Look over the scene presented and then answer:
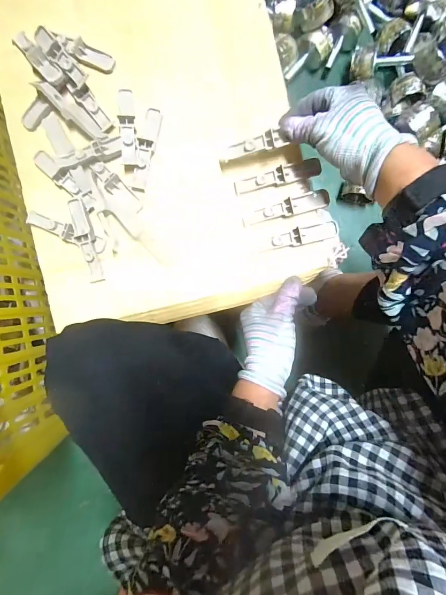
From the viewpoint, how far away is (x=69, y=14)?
1.308 ft

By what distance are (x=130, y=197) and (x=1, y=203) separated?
0.914ft

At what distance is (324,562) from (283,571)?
29 millimetres

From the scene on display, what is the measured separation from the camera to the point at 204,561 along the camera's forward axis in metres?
0.257

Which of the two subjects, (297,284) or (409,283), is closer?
(409,283)

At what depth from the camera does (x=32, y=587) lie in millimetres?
786

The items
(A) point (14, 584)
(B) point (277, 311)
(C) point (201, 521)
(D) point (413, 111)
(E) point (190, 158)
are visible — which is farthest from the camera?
(A) point (14, 584)

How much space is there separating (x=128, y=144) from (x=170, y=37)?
0.147 metres

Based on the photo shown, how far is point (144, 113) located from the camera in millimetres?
383

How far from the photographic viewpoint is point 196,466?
296mm

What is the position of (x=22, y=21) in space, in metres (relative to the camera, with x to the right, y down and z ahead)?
(-0.252, -0.346, 0.399)

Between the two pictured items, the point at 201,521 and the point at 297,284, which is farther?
the point at 297,284

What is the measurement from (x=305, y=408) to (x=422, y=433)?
0.120 m

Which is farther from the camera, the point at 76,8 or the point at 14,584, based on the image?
the point at 14,584

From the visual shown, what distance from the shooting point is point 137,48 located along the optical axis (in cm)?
39.4

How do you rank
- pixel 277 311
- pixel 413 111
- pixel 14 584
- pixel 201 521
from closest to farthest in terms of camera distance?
1. pixel 201 521
2. pixel 277 311
3. pixel 413 111
4. pixel 14 584

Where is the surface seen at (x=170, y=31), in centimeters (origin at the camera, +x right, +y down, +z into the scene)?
(-6.4, -32.8, 39.3)

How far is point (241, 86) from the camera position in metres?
0.372

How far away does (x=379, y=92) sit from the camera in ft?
1.921

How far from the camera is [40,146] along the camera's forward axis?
1.293 feet

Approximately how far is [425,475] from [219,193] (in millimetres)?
364

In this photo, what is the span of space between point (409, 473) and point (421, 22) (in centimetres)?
72.3

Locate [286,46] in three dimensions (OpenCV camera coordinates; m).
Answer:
(0.118, -0.467, 0.593)
